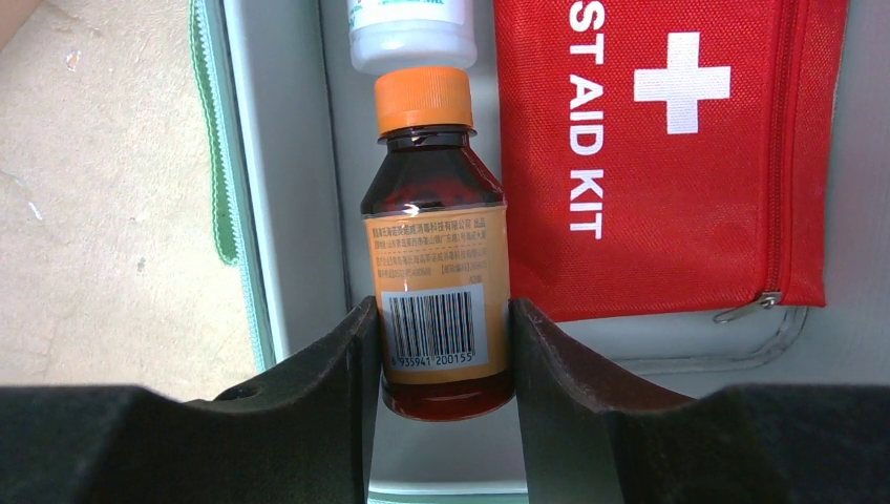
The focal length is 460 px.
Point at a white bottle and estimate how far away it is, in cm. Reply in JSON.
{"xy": [411, 32], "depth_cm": 14.7}
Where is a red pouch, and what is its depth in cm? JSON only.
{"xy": [672, 158], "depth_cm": 17.4}
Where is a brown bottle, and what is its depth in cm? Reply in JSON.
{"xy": [436, 242], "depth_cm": 11.8}
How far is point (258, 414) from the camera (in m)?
0.052
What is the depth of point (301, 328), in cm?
15.0
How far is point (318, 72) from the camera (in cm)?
17.6
